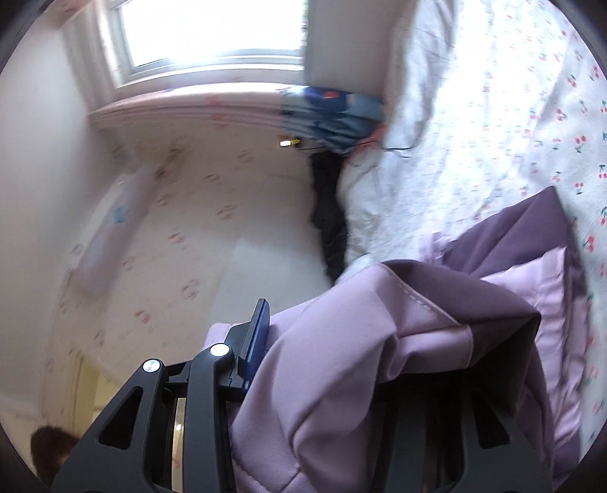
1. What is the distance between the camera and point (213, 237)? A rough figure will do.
The camera is 143 cm from point (213, 237).
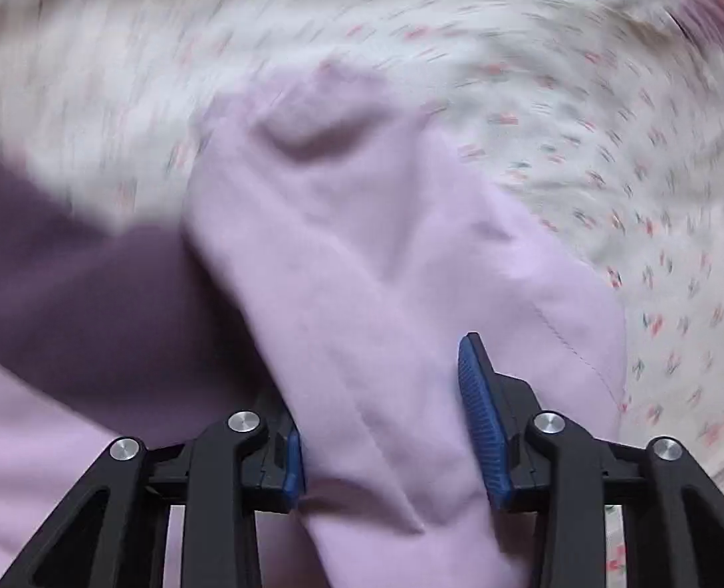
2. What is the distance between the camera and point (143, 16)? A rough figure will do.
The camera is 20 cm from point (143, 16).
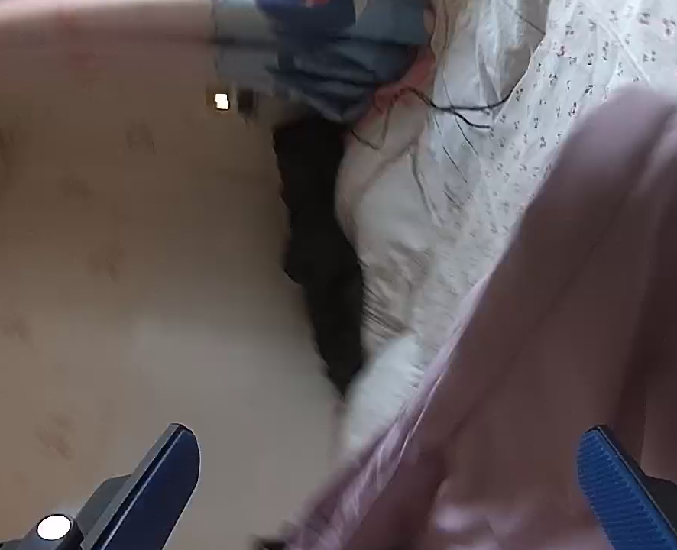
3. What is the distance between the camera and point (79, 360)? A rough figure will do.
The camera is 121 cm from point (79, 360).
